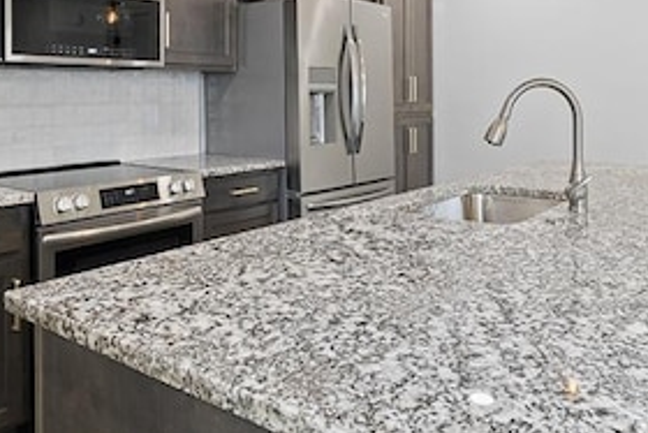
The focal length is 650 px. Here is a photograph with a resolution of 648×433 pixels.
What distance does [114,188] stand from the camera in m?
2.48

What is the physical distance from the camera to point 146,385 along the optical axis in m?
0.93

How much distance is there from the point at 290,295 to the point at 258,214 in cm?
213

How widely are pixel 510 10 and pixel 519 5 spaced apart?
2.7 inches

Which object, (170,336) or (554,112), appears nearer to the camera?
(170,336)

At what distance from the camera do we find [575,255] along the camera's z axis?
54.3 inches

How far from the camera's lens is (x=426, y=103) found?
14.8 ft

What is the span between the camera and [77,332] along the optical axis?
3.09 ft

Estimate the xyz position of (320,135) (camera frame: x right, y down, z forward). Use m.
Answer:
(-0.02, -0.43, 3.38)

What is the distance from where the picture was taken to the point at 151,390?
928 mm

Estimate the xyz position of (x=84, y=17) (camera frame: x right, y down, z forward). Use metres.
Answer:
(-1.01, -0.83, 2.59)

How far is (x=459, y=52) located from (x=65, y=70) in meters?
2.76

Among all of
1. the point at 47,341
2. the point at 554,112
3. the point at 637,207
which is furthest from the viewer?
the point at 554,112

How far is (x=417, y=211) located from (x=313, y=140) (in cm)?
149

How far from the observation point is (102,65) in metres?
2.71

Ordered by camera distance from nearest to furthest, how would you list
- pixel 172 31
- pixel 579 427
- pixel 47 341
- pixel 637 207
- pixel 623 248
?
pixel 579 427, pixel 47 341, pixel 623 248, pixel 637 207, pixel 172 31

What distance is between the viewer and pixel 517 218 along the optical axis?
7.53ft

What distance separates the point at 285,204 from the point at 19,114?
4.35ft

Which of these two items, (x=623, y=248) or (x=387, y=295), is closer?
(x=387, y=295)

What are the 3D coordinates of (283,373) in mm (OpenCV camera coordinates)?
(-48, 173, 786)

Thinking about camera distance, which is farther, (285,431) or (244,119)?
(244,119)

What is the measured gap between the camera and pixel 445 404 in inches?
28.2

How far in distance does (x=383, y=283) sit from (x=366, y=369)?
376 mm
